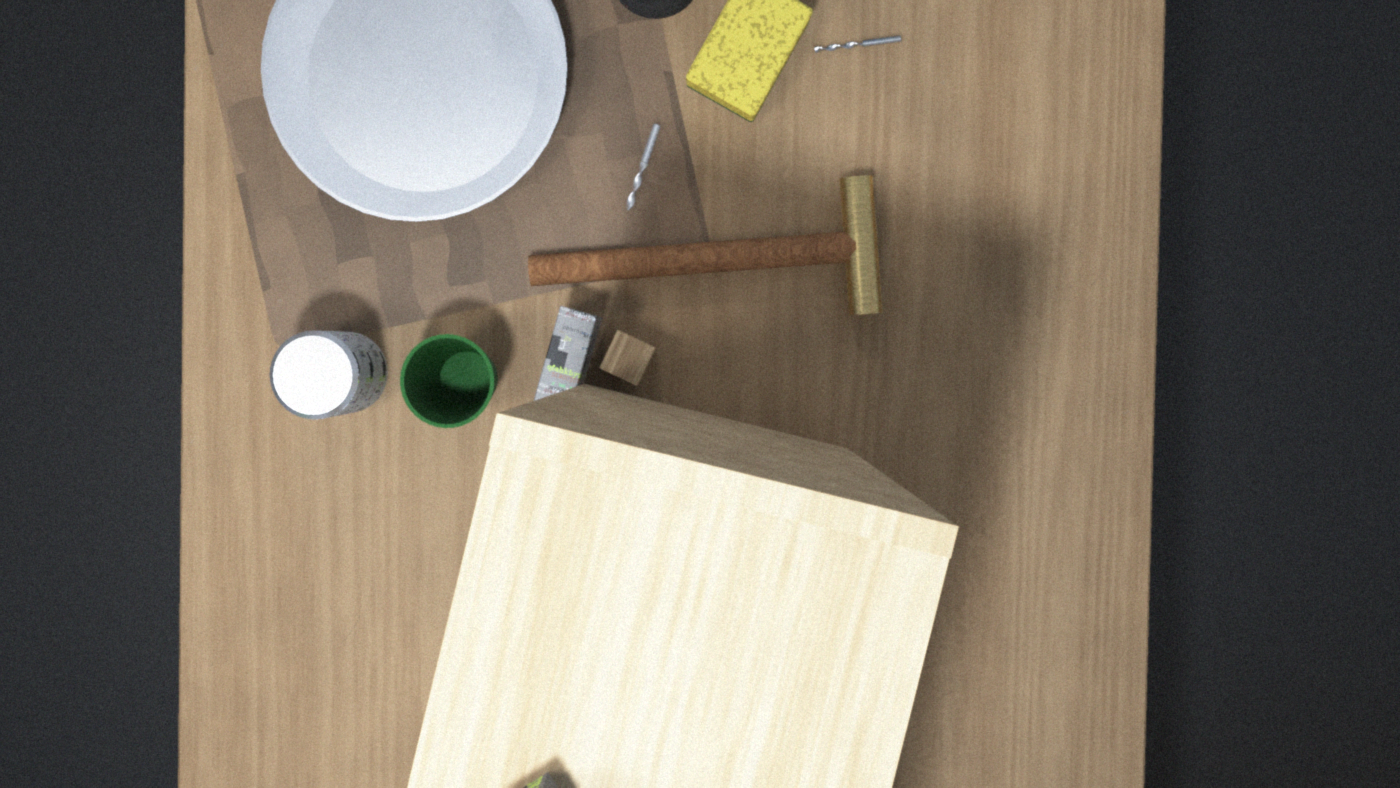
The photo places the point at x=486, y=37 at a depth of 1.31 m.
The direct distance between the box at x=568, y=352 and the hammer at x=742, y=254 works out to 0.16 m.
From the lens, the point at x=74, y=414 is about 1.98 m away.
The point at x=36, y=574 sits 1.98 m from the camera.
